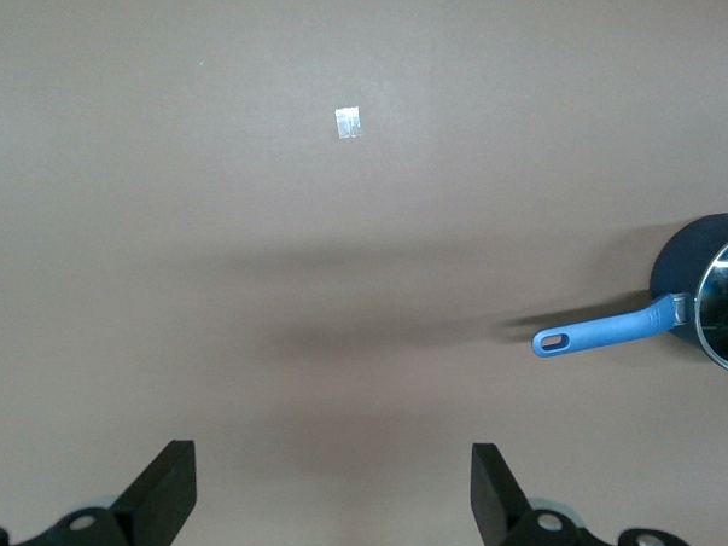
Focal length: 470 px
Query: From where this photo was taken, how far away is the spot at pixel (x=69, y=352)? Answer in centimeters.
Result: around 55.1 cm
Query: How far away from the viewer does the spot at pixel (x=467, y=425) sit? Answer in centimeters.
Result: around 58.5 cm
Query: What is the depth value of the spot at pixel (x=595, y=57)? Answer in centimeters.
Result: around 48.7 cm
Query: Depth of the spot at pixel (x=587, y=141) from the viewer? Answer in centimeters.
Result: around 50.7 cm
Query: how far is the spot at pixel (x=587, y=141) from the spot at pixel (x=595, y=57) in real life
Answer in centimeters.
Result: around 8.6 cm
Query: Quick one: depth of the spot at pixel (x=563, y=238)? Answer in centimeters.
Result: around 53.2 cm
Query: how about the spot at pixel (x=12, y=82), is it farther than 30 cm from the camera
True or false?
Result: true
Query: The spot at pixel (x=153, y=371) is how far from the spot at pixel (x=69, y=352)? Answer in centimeters.
Result: around 10.1 cm
